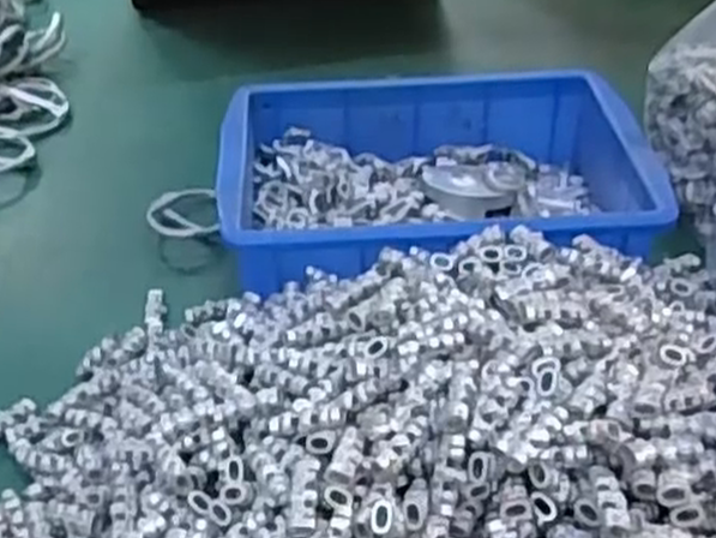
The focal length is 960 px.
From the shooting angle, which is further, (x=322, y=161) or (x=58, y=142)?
(x=58, y=142)

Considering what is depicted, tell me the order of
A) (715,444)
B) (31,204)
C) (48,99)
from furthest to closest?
(48,99) > (31,204) > (715,444)

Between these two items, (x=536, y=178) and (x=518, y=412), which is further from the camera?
(x=536, y=178)

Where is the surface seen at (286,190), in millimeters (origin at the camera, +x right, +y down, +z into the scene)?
(-45, -49, 590)

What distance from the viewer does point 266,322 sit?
467mm

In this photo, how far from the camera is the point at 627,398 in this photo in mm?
369

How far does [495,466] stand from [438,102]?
1.096 feet

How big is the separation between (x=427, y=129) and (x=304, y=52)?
0.23 m

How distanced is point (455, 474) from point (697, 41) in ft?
1.29

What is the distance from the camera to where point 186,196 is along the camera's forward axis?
63.0cm

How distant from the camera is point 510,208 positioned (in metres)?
0.59

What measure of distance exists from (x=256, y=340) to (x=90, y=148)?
0.32m

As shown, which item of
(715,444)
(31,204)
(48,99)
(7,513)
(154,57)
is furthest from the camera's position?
(154,57)

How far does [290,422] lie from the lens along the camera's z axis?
0.38 m

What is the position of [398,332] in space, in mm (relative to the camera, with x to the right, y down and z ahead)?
(17, 27, 412)

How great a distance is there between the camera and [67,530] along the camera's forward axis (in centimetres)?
40.7

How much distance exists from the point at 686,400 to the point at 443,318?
4.04 inches

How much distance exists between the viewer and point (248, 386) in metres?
0.41

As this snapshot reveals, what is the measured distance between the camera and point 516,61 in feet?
2.82

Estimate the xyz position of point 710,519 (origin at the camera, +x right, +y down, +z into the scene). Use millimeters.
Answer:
(123, 87, 340)

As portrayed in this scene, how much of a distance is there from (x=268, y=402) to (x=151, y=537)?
0.07 m

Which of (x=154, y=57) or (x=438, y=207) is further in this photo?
(x=154, y=57)

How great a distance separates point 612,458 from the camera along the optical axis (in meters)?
0.36
